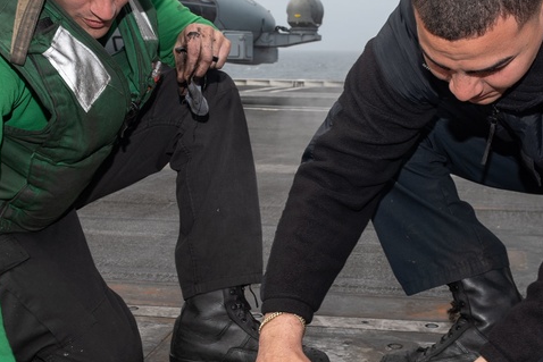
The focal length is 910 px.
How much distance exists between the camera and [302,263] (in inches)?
91.4

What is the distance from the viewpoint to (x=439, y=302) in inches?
140

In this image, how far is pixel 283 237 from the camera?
237 cm

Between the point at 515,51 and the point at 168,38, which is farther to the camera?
the point at 168,38

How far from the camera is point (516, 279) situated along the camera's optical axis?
387cm

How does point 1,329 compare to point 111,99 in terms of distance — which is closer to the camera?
point 1,329

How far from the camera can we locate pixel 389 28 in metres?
2.32

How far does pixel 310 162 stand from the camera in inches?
95.3

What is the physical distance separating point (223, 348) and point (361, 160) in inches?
28.4

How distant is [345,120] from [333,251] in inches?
13.6

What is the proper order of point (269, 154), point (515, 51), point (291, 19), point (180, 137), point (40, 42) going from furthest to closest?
point (291, 19) > point (269, 154) > point (180, 137) > point (40, 42) > point (515, 51)

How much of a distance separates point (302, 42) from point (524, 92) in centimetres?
1300

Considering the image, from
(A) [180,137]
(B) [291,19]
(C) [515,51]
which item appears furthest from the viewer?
(B) [291,19]

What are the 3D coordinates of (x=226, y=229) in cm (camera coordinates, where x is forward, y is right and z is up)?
(278, -14, -15)

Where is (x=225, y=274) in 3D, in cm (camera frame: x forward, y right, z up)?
(276, -14, -28)

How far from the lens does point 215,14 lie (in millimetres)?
13018

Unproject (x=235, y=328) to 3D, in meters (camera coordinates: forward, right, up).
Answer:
(2.71, -0.11, -0.44)

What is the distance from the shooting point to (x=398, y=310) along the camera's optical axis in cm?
345

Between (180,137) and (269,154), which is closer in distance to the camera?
(180,137)

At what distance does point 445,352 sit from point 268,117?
8705 mm

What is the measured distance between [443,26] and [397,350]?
1.39 meters

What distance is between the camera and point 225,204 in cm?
280

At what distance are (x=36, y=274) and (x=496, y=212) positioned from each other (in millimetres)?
3463
